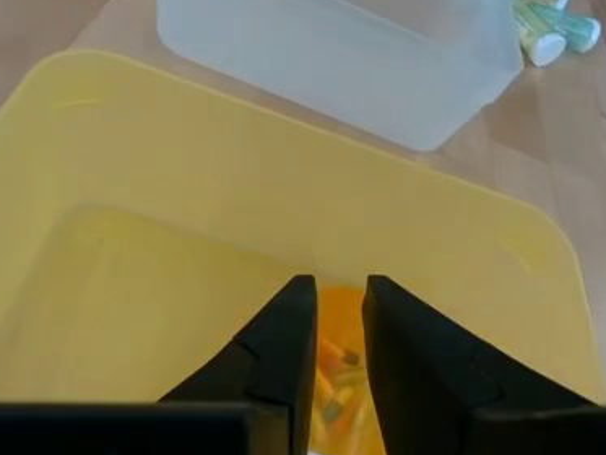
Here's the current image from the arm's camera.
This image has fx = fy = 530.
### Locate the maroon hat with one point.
no maroon hat in view

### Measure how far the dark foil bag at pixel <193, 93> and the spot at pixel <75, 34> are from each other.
not in frame

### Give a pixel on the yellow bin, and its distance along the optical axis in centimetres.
<59, 173>, 19 centimetres

